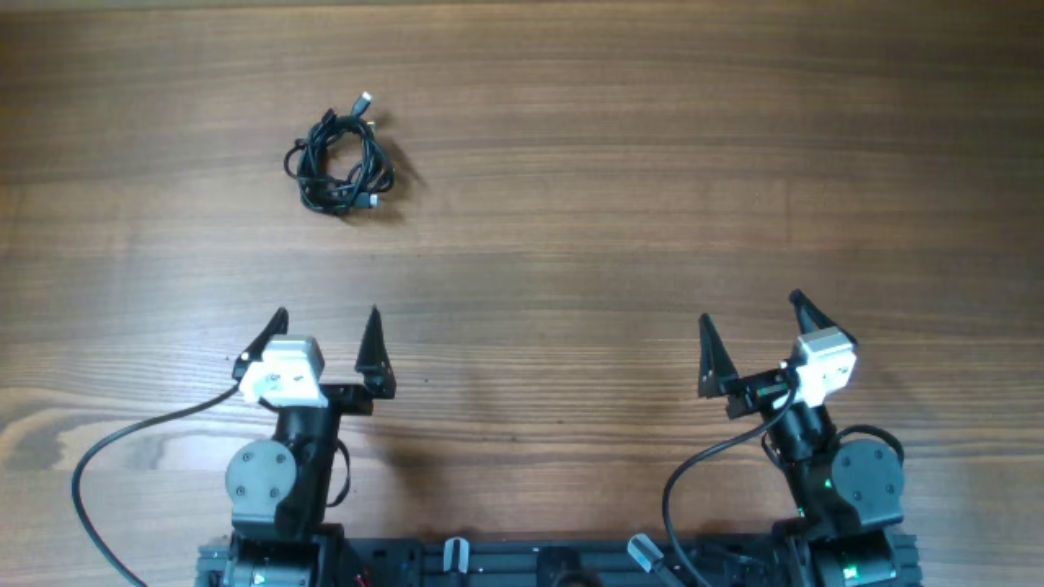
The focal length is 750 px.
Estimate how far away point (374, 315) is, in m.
0.74
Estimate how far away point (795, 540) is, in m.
0.66
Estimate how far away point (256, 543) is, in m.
0.65
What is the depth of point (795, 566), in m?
0.65
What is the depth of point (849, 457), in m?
0.59
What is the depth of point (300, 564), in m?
0.63
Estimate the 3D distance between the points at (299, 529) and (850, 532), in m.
0.45
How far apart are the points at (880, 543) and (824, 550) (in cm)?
4.7
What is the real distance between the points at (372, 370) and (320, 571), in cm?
17.8
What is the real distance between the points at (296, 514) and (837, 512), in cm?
45.1
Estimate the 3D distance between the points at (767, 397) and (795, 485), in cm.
8.2
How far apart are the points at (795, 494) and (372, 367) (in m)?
0.40
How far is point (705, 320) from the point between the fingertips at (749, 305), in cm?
5.2
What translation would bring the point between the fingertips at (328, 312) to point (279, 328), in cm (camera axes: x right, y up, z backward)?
-5.0, -1.7, -0.1
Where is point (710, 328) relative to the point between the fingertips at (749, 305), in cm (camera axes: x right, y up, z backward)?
-4.5, -2.1, 2.3
